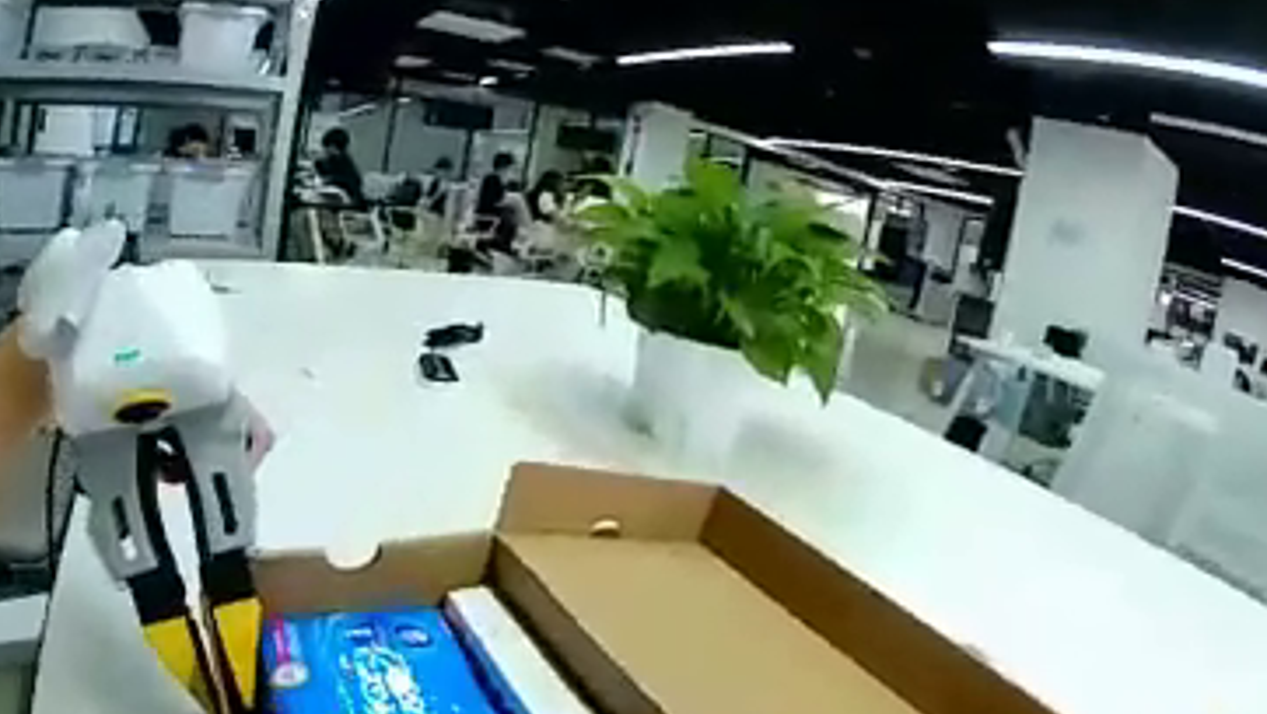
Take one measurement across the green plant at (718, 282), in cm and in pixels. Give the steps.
True size ≈ 18.3 cm
Edges: (695, 341), (756, 192)
Size in pixels = √((756 - 695)² + (341 - 192)²) = 161 px
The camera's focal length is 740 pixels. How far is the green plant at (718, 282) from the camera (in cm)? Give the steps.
Distance from the camera = focal length · true size / size in pixels = 740 · 18.3 / 161 = 84.1 cm
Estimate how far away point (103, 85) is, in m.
1.968
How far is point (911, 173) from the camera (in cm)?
483.6
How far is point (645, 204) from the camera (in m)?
0.830
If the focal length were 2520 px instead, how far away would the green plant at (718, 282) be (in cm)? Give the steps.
Distance from the camera = focal length · true size / size in pixels = 2520 · 18.3 / 161 = 286.4 cm
